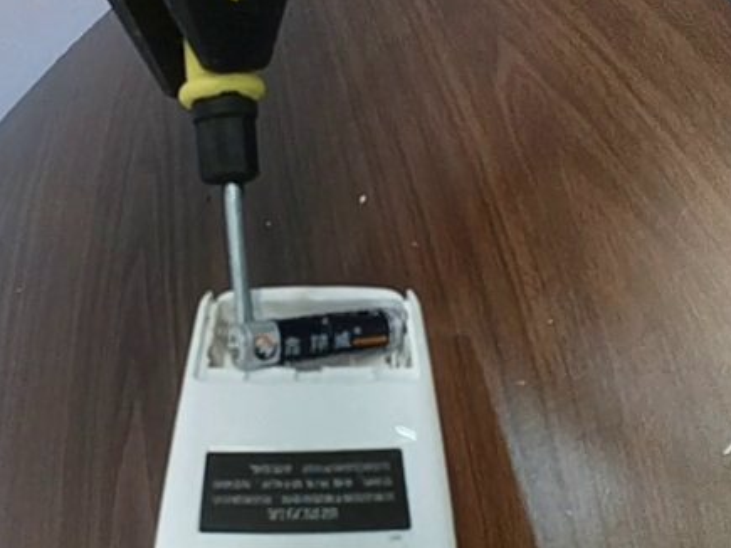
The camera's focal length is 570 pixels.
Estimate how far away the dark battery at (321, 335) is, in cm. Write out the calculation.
Real size ≈ 4.1 cm
Endpoints: (229, 348), (404, 325)
Size in the image = √((404 − 229)² + (348 − 325)²) = 177 px
Distance = focal length × real size / size in the image = 570 × 4.1 / 177 = 13.2 cm
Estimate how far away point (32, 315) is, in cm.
32.5
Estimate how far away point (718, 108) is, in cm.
12.6
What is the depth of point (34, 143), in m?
0.47
